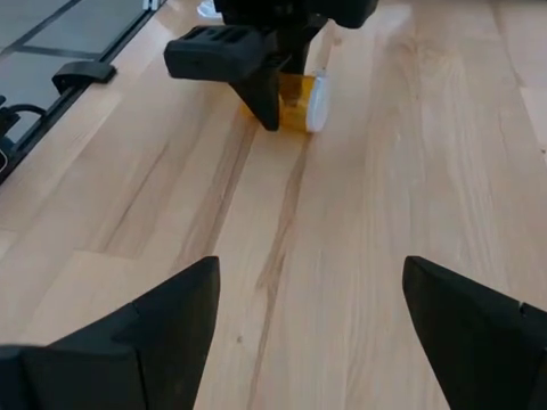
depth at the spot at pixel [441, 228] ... 0.253 meters
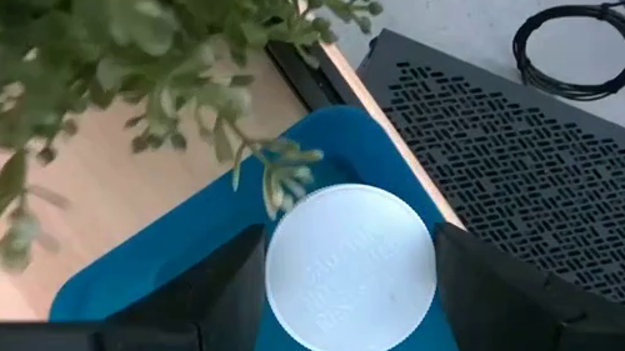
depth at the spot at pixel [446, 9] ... 1.127 meters
